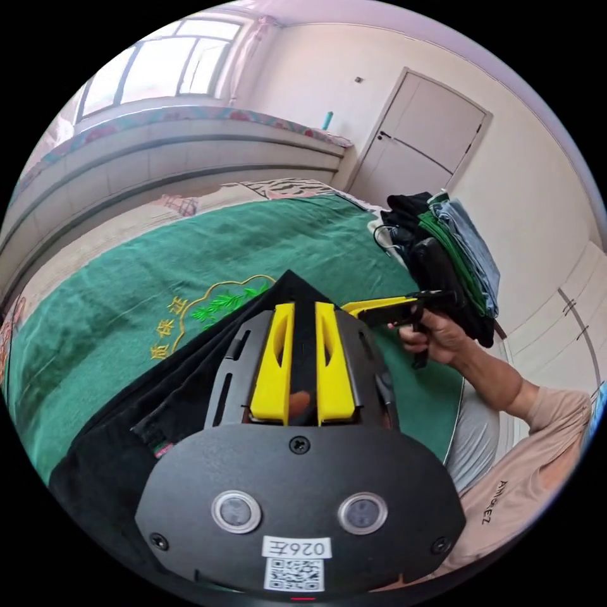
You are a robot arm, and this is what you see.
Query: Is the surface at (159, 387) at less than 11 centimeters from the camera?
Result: nope
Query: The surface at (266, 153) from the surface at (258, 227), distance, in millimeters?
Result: It's about 1524 millimeters.
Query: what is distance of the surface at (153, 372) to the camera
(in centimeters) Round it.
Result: About 21 centimeters.
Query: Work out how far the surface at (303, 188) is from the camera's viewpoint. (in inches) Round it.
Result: 36 inches from the camera.
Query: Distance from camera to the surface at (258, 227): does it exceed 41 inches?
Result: nope
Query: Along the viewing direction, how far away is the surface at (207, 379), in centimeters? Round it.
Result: Maybe 23 centimeters.
